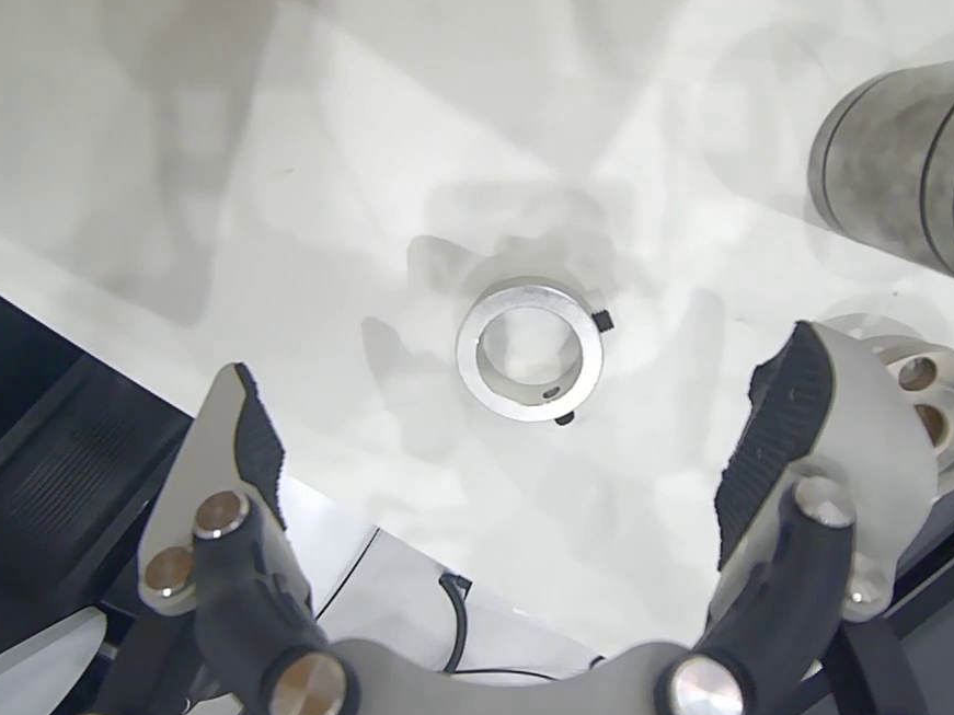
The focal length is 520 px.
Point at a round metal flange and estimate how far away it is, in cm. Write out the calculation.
Location: (553, 400)
Edge pixels: (457, 349), (602, 349)
Apparent size = 602 - 457 = 145 px
Actual size ≈ 5.0 cm
Distance = focal length · actual size / apparent size = 520 · 5.0 / 145 = 17.9 cm
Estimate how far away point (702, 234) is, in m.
0.17
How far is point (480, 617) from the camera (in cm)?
101.1
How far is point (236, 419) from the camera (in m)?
0.10
